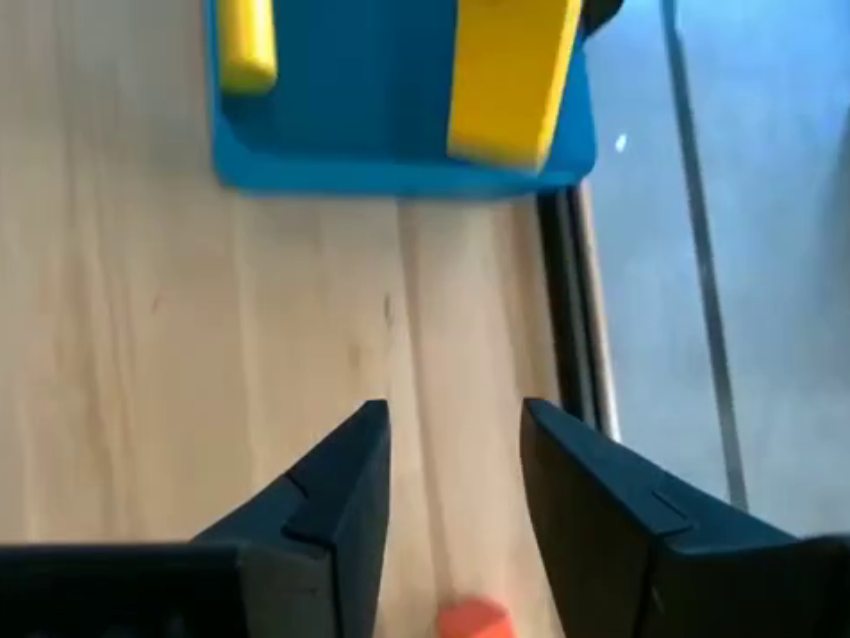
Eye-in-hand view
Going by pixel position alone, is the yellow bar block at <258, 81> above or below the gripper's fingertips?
Above
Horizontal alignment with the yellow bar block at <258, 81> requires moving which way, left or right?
Left
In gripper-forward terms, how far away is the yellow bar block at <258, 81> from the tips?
0.201m
